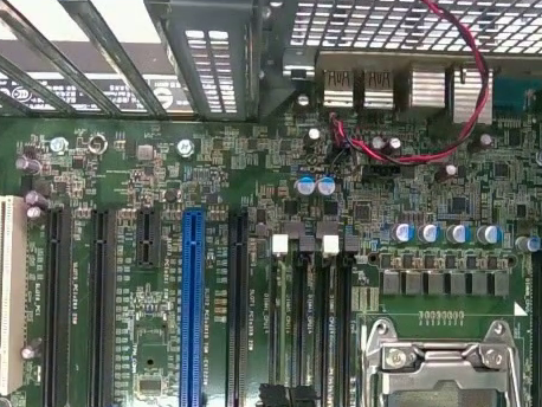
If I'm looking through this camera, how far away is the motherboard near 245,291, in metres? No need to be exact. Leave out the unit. 0.22
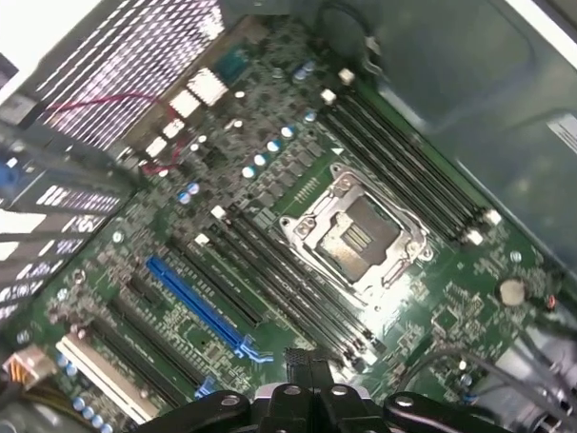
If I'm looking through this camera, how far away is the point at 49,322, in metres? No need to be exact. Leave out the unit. 0.28
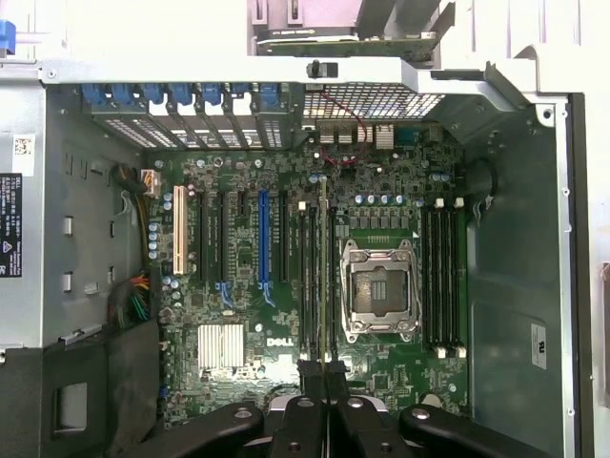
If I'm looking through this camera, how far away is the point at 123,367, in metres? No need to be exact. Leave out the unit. 0.28
